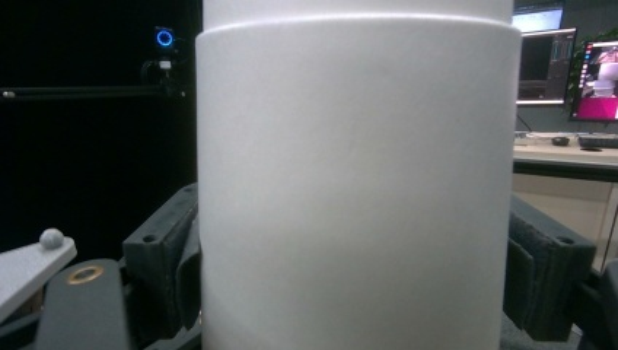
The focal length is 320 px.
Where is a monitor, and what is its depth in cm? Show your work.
Location: (545, 45)
Edges: (543, 104), (549, 32)
Span in pixels = sqrt((549 - 543)^2 + (104 - 32)^2) = 72 px
Physical span: about 32.8 cm
Depth = focal length * physical span / span in pixels = 320 * 32.8 / 72 = 145.8 cm
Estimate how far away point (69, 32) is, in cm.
107.7
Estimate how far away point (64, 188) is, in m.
1.127
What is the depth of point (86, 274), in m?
0.062
